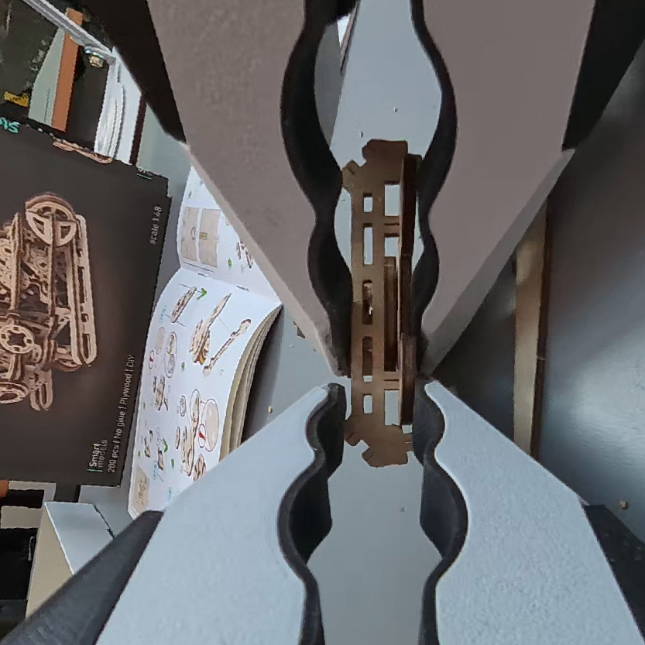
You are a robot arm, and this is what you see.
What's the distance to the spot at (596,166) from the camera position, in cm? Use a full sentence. Measured from the camera, the spot at (596,166) is 13.4 centimetres away.
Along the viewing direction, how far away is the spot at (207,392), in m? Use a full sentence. The spot at (207,392) lies at roughly 0.268 metres from the camera.
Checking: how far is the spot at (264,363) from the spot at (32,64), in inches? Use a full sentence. The segment joining the spot at (264,363) and the spot at (32,64) has a length of 189.3 inches.
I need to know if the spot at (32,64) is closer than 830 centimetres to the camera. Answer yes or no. yes
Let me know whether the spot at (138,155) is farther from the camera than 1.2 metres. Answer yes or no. no
